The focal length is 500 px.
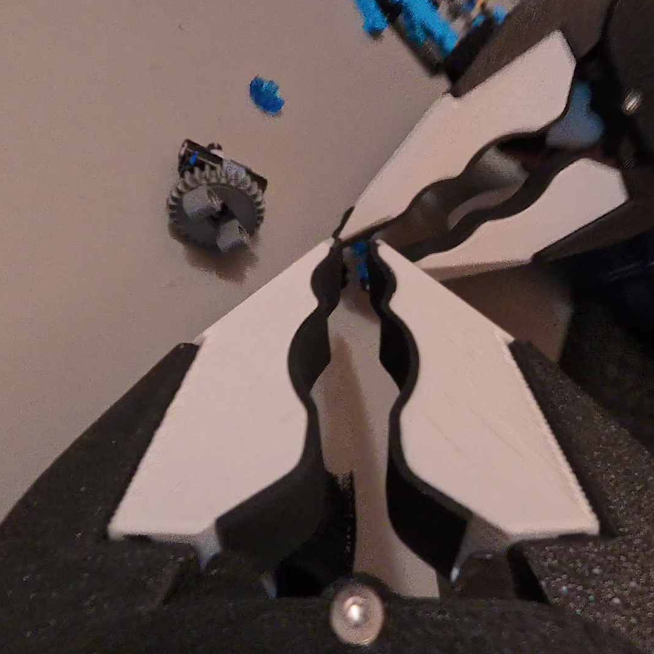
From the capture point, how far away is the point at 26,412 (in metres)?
0.123

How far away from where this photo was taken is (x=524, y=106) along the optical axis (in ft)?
0.524

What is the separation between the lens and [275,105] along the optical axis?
0.206 metres

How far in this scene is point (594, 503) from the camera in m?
0.066

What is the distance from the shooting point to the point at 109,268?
0.475 ft

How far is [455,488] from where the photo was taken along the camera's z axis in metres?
0.069

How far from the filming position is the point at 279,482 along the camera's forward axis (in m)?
0.071

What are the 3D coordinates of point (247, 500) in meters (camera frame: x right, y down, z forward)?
(-0.010, 0.023, 0.069)

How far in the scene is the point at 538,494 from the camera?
0.068 meters

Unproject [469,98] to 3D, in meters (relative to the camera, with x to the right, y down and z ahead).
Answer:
(0.049, -0.078, 0.159)

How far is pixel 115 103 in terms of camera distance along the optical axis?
6.38 inches

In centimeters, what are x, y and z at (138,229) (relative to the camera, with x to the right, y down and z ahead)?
(-5.6, -3.0, 15.4)
